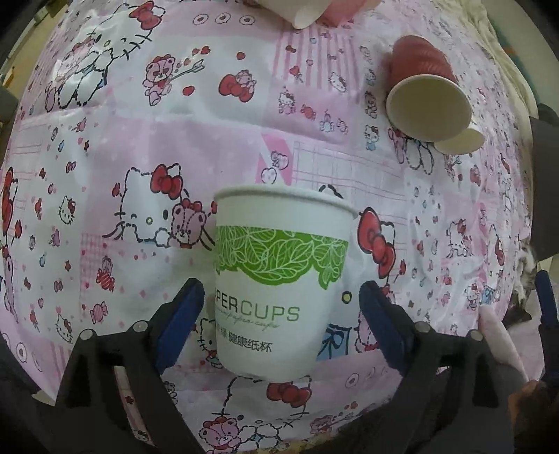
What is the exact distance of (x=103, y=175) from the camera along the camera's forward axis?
0.337ft

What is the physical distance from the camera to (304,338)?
0.082 m

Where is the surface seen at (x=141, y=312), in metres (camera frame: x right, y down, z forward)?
(-0.087, 0.055, 0.106)

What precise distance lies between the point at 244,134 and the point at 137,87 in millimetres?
96

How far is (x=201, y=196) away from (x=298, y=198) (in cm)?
7.8

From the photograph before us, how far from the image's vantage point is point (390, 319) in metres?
0.072

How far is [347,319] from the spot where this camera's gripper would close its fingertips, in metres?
0.069

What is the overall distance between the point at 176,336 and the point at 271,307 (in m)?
0.045

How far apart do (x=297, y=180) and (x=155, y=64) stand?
0.497 feet

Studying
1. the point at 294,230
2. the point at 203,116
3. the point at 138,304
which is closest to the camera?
the point at 294,230

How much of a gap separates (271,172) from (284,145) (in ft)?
0.074

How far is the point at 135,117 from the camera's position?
0.111 metres

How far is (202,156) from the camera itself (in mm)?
129

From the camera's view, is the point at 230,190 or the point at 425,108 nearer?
the point at 230,190

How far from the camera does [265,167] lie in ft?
0.469

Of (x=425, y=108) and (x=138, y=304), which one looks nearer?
(x=138, y=304)

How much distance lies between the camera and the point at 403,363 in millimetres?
55

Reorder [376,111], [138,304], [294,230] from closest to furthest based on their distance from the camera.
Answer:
[294,230] < [138,304] < [376,111]

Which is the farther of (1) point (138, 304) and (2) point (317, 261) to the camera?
(1) point (138, 304)

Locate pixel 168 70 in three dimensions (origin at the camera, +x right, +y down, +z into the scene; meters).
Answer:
(-0.088, -0.120, 0.119)

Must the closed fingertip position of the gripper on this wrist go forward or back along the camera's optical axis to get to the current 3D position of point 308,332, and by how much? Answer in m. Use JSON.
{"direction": "back", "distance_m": 0.048}

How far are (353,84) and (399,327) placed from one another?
19.6cm

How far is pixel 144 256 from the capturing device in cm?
11.2

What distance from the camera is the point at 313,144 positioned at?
0.154 metres

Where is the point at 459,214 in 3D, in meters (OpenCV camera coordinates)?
(0.234, -0.012, 0.210)

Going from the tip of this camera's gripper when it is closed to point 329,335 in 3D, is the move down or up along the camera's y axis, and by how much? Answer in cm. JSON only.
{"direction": "down", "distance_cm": 5.0}

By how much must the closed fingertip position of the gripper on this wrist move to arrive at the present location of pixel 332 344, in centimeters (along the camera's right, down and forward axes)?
(4.1, 6.0, 1.7)
